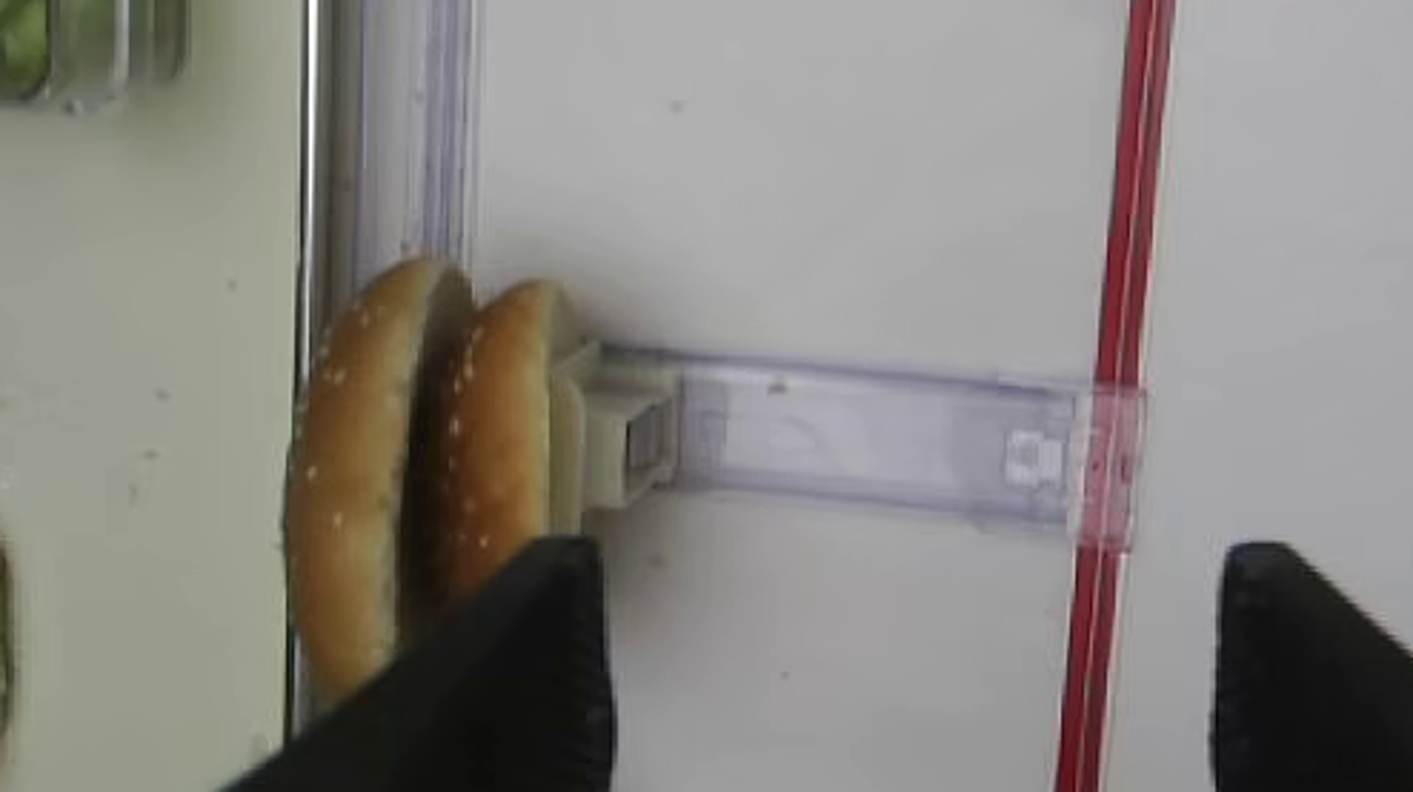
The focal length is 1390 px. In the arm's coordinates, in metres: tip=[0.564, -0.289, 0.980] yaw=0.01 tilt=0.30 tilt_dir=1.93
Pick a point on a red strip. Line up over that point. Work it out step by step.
Red strip: pixel (1131, 278)
Going straight down, the gripper lands at: (1000, 316)
Error right in the image ≈ 0.030 m
Error up in the image ≈ 0.010 m
Image right, in the arm's axes = (cos(yaw), sin(yaw)) = (cos(0.01), sin(0.01)) = (1.000, 0.010)
Image up, in the arm's axes = (-sin(yaw), cos(yaw)) = (-0.010, 1.000)
Move = error right × image right + error up × image up = 0.030 × (1.000, 0.010) + 0.010 × (-0.010, 1.000) = (0.030, 0.010) m
Goal = tip + move = (0.564, -0.289) + (0.030, 0.010) = (0.594, -0.279) m
Distance to move = √(0.030² + 0.010²) = 0.032 m
Lined up before the move (within 0.02 m)? 0.032 ≥ 0.02, so no
